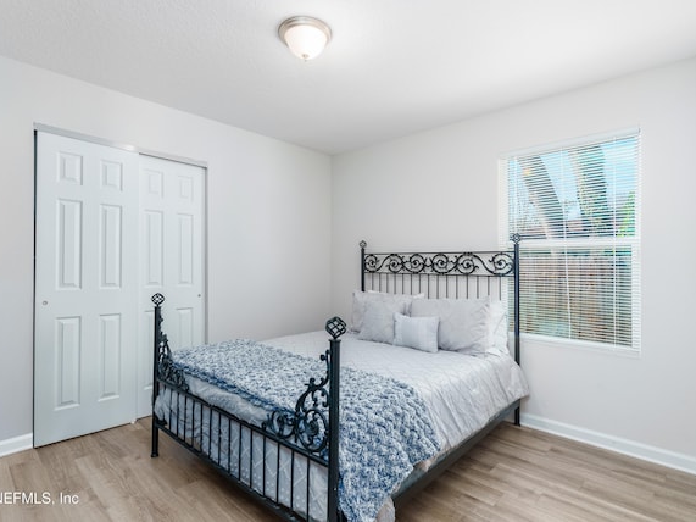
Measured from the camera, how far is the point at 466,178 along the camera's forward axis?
3.51m

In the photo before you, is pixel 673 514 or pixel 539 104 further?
pixel 539 104

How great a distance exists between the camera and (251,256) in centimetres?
387

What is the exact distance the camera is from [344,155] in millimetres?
4580

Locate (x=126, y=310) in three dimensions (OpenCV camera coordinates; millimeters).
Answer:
(-1777, 395, 3014)

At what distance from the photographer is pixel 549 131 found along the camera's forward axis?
3.07 metres

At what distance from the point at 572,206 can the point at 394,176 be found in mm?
1687

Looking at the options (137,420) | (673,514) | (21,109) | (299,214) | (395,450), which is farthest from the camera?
(299,214)

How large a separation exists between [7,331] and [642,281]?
426 centimetres

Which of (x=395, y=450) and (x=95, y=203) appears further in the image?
(x=95, y=203)

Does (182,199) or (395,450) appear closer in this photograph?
(395,450)

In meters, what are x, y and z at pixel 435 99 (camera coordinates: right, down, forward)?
(0.70, -1.29, 3.11)

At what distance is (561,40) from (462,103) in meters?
0.91

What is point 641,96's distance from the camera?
2.69 metres

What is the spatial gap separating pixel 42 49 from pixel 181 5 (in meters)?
1.13

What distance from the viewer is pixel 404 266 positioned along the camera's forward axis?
12.9 ft

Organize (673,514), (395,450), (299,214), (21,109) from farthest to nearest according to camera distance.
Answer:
1. (299,214)
2. (21,109)
3. (673,514)
4. (395,450)

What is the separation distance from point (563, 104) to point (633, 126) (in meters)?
0.50

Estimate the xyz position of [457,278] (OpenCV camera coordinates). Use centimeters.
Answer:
(100, 16, 356)

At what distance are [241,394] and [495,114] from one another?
2.99 metres

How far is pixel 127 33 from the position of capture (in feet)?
7.19

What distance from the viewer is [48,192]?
8.60 ft

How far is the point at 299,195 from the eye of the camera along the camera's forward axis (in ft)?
14.2
